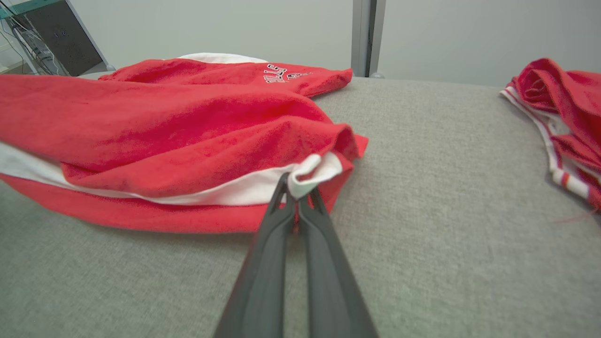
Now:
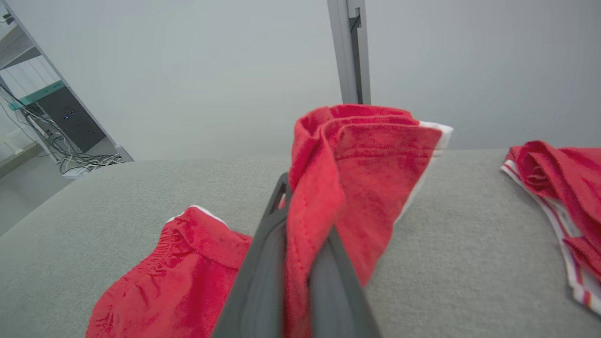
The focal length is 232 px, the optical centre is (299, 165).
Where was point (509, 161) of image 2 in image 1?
[509, 87]
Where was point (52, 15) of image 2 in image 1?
out of view
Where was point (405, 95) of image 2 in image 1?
[416, 41]
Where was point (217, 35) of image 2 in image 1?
out of view
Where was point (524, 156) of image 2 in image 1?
[526, 75]
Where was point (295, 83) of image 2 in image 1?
[305, 13]
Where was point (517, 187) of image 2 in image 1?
[512, 106]
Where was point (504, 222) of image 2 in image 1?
[496, 127]
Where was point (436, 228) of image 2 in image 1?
[429, 125]
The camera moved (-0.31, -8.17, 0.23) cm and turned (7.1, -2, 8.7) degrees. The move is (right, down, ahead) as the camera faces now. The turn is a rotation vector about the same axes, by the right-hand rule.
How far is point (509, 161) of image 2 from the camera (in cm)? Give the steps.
Match in image 1: (509, 87)
Lens distortion: too large to triangulate
Estimated depth ≈ 23.5 cm
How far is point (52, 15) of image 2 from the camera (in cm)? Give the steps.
Match in image 1: out of view, so can't triangulate
Estimated depth ≈ 64.9 cm
